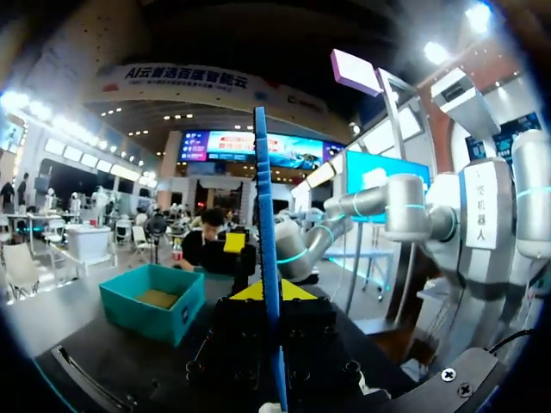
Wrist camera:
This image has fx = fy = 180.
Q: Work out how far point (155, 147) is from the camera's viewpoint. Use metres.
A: 5.86 m
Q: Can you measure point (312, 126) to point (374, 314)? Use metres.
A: 5.34 m
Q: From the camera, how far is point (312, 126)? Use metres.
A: 5.32 m
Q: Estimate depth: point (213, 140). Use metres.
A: 6.44 m
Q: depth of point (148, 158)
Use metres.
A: 5.80 m
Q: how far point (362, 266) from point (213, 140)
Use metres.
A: 6.50 m
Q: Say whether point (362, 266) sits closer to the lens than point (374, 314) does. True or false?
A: false
